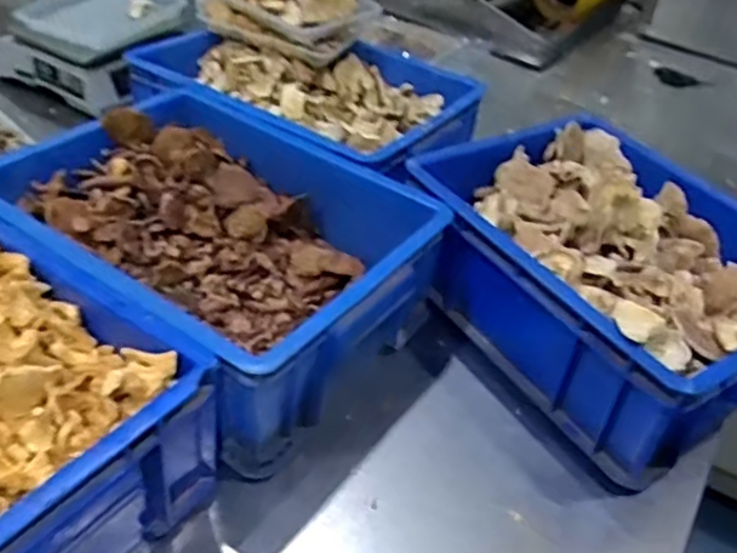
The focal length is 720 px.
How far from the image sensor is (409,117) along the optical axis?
0.863m

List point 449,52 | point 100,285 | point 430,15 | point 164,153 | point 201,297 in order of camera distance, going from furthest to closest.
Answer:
point 430,15
point 449,52
point 164,153
point 201,297
point 100,285

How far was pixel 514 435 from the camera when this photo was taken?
1.943 ft

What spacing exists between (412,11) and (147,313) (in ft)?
4.222

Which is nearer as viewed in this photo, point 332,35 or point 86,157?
point 86,157

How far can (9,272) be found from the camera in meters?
0.505

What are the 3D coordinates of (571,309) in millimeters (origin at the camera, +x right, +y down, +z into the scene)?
(153, 25, 536)

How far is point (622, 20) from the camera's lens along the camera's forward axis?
153.6 centimetres

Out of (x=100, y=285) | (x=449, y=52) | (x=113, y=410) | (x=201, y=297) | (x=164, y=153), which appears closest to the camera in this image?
(x=113, y=410)

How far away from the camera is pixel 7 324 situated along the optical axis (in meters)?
0.478

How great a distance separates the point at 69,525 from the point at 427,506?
252 millimetres

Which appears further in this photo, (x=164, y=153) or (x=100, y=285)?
(x=164, y=153)

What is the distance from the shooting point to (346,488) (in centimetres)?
53.8

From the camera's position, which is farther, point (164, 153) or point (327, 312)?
point (164, 153)

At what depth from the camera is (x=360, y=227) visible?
688 mm

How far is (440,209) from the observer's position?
62.6cm

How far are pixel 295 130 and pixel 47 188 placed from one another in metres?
0.228

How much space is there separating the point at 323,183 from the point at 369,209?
0.188 ft

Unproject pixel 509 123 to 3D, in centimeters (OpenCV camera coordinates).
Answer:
(24.0, -26.1, 121.3)

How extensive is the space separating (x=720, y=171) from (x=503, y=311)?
62.3cm

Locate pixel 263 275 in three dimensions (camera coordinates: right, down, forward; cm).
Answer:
(-9.7, -0.1, 67.5)

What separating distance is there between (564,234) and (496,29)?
0.811 metres

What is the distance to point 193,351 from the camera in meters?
0.469
